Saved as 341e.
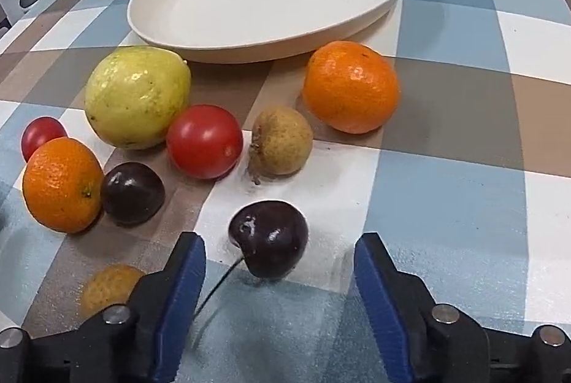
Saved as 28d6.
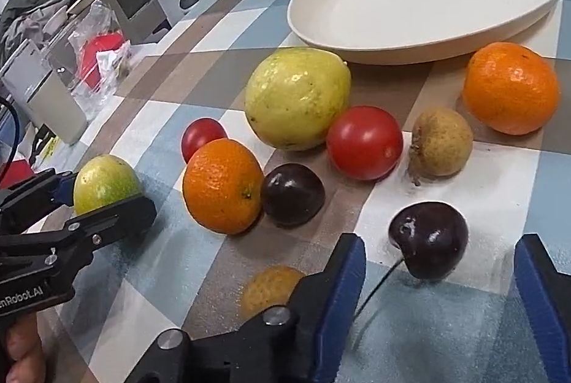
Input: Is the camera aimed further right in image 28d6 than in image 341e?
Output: no
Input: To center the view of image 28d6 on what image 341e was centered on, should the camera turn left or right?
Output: right
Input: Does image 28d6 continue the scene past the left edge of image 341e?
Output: yes
